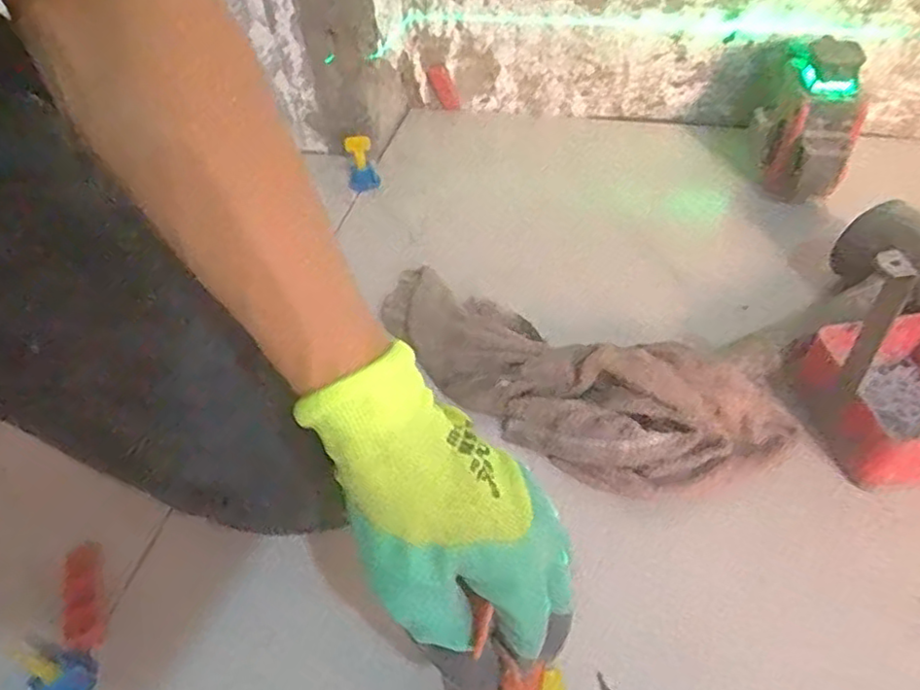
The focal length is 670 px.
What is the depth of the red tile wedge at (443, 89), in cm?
82.0
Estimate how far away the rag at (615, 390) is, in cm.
49.4
